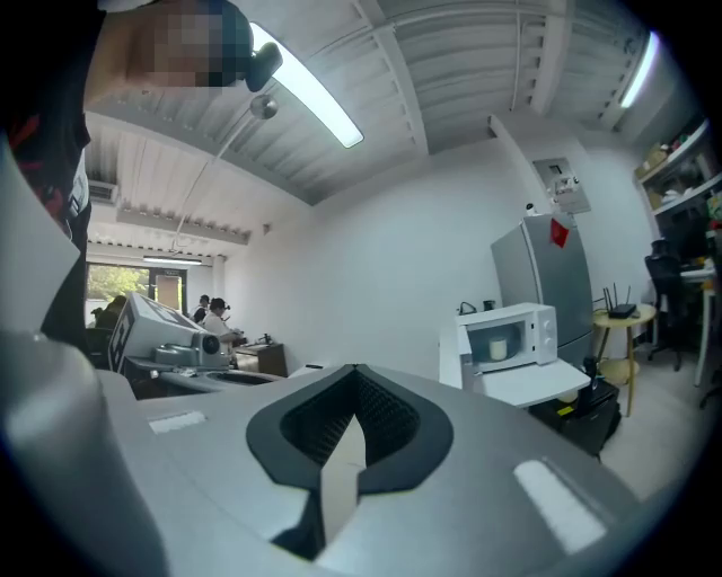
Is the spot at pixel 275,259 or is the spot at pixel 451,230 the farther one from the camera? spot at pixel 275,259
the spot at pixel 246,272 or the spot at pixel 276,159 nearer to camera spot at pixel 276,159
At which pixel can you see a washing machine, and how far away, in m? not in this picture
